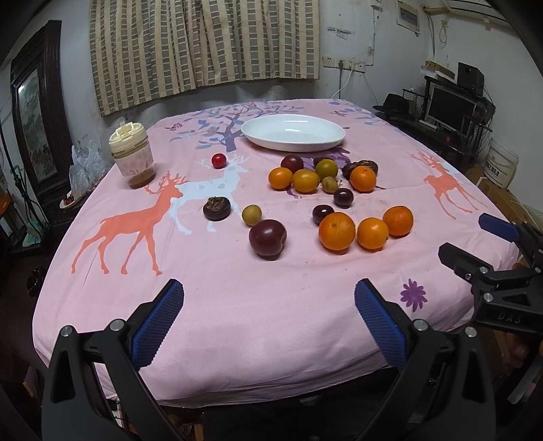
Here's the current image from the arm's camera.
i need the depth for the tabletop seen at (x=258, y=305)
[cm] 17.9
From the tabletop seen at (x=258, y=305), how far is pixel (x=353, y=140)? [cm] 47.4
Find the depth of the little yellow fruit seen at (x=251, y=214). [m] 0.258
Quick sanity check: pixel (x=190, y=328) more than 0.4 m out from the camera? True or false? false
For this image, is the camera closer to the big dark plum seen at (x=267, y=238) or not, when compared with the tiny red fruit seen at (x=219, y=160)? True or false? true
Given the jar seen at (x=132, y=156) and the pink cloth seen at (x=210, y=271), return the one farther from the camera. jar
